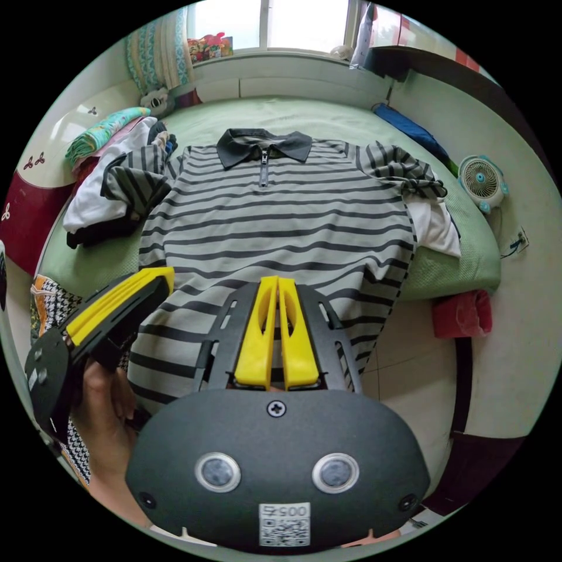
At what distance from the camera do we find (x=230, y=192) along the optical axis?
28.4 centimetres

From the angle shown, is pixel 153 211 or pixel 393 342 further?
pixel 393 342

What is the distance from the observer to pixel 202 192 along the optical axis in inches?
11.44

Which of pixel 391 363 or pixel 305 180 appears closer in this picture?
pixel 305 180

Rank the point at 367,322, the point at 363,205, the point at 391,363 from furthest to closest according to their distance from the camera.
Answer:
1. the point at 391,363
2. the point at 363,205
3. the point at 367,322

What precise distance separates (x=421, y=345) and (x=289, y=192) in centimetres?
93.7

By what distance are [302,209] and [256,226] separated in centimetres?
8.8

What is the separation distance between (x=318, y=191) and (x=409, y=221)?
0.181 metres

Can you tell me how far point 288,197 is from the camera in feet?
0.914

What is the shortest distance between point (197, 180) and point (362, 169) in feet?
1.231

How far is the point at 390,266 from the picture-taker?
21.6cm

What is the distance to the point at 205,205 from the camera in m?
0.274

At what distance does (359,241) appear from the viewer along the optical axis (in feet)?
0.790

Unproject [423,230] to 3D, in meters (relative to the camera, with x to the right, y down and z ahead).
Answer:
(0.266, -0.103, 0.234)

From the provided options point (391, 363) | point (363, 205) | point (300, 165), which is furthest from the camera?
point (391, 363)

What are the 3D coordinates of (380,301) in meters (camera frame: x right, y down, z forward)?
(0.147, 0.025, 0.224)

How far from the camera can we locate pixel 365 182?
27.6cm

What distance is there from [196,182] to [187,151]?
161 mm

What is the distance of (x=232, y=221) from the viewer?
258 mm

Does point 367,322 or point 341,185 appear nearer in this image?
point 367,322

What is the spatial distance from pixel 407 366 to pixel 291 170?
93.1 centimetres

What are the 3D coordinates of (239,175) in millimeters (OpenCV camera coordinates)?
(-96, -238, 306)

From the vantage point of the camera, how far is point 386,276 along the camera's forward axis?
217 mm
